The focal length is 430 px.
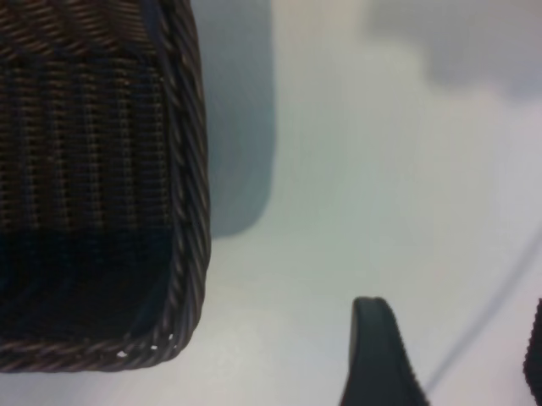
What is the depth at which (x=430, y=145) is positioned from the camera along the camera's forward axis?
27.1 cm

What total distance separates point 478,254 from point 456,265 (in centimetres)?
1.5

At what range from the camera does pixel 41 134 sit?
0.917ft

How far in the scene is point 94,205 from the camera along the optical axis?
279 millimetres

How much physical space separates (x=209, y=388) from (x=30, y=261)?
0.140m

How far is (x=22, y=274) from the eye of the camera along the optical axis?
27.9cm

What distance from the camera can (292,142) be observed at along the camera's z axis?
0.278 m

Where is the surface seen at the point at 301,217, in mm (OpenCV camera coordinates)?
(18, 15, 277)

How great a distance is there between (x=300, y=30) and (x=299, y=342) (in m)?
0.198

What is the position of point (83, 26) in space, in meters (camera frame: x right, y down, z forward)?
(-0.117, -0.103, 0.270)

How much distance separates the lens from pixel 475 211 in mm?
269

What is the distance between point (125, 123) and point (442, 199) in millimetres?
204

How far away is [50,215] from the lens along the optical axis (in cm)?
28.1

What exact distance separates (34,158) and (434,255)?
0.260 metres

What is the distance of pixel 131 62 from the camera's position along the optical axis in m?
0.275

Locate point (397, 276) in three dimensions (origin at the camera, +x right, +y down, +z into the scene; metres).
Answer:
(0.077, 0.051, 0.272)

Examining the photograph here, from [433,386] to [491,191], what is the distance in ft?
0.411

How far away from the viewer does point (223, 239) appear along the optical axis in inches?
11.04
